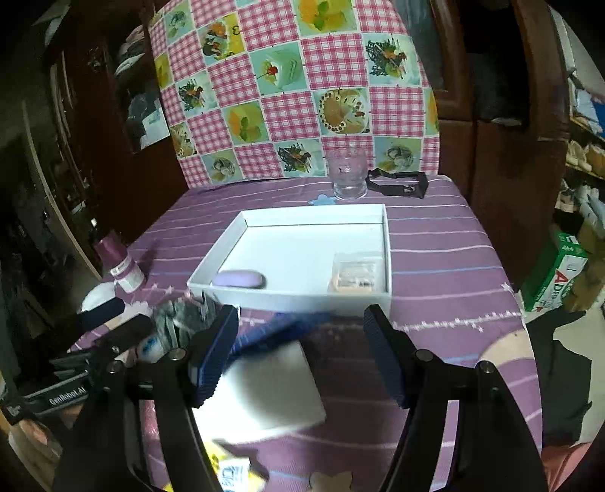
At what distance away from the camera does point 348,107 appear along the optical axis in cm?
43.3

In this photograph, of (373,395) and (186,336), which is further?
(186,336)

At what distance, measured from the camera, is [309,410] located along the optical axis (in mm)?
148

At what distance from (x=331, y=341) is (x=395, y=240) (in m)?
0.19

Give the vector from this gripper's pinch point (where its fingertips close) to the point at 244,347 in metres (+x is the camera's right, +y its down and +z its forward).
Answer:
(-0.049, 0.049, 0.056)

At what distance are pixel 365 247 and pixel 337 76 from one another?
35.8 centimetres

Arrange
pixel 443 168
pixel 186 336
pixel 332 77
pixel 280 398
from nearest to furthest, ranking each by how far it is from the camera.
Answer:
pixel 280 398 < pixel 186 336 < pixel 332 77 < pixel 443 168

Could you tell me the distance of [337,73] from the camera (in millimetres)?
375

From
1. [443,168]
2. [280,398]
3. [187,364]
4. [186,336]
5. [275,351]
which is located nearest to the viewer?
[187,364]

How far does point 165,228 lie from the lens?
0.57 metres

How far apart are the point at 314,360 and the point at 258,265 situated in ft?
0.60

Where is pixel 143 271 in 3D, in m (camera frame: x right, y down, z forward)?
(-0.347, 0.048, 0.429)

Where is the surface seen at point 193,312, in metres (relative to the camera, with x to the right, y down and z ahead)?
(-0.117, 0.069, 0.231)

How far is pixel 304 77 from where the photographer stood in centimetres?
39.7

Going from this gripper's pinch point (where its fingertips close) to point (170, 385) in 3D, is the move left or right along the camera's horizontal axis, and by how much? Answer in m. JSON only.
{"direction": "left", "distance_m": 0.043}

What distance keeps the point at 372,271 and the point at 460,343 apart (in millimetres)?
148

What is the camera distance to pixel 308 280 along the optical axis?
1.024 ft

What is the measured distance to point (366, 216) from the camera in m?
0.38

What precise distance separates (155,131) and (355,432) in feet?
3.22

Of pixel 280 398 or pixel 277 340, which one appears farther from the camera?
pixel 277 340

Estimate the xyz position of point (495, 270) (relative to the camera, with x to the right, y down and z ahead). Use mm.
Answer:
(277, 29, 241)

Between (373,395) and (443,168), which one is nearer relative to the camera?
(373,395)

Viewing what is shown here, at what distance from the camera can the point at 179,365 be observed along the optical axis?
67 mm

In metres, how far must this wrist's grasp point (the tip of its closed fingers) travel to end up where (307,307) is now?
0.13

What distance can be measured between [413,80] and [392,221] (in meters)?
0.32

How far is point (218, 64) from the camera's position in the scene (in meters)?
0.40

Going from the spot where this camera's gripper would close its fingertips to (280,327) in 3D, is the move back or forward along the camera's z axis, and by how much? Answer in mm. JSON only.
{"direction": "forward", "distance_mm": 71}
